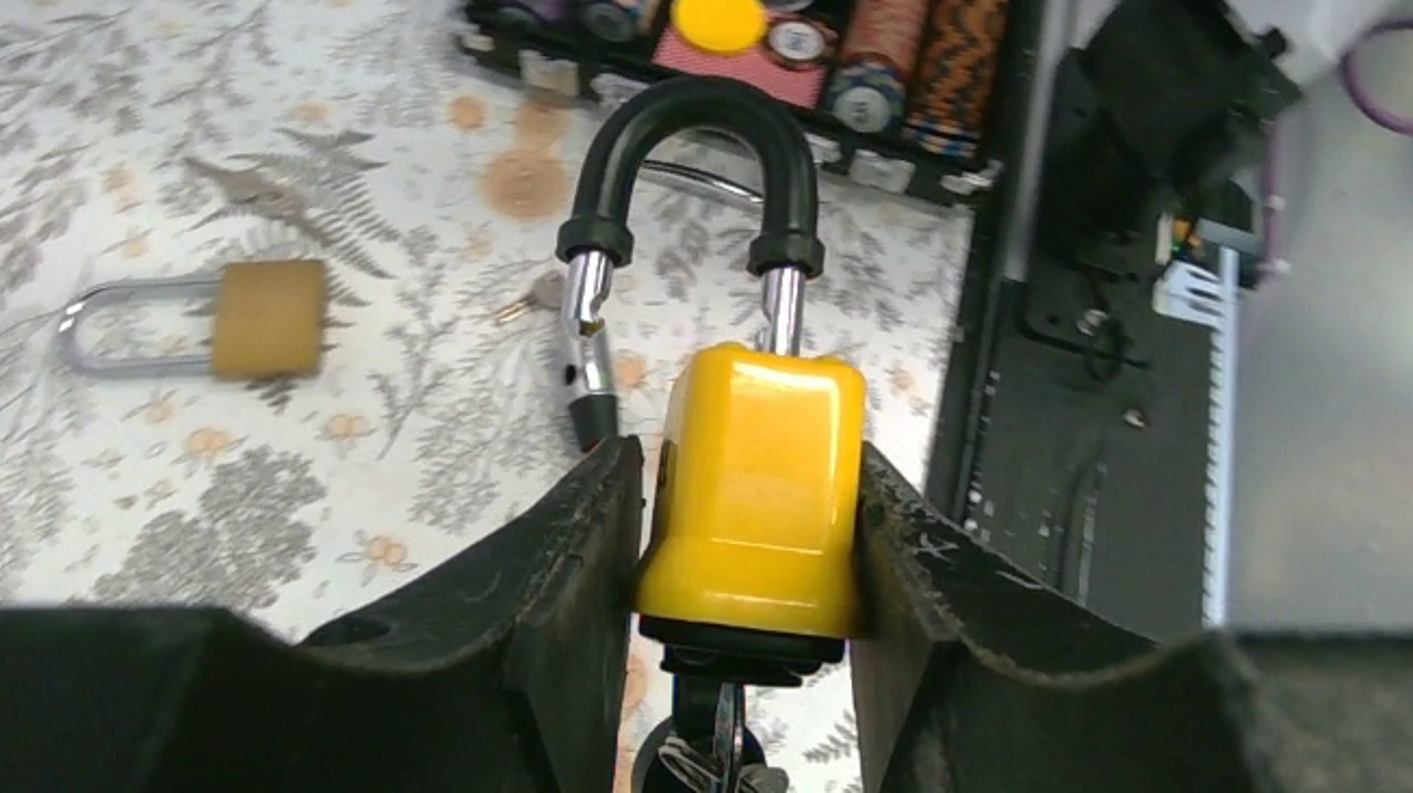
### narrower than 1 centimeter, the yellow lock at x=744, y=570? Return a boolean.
false

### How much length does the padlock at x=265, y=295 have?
around 12.3 centimeters

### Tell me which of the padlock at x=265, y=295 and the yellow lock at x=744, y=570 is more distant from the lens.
The farther one is the padlock.

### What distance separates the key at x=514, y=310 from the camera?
Maybe 45.9 centimeters.

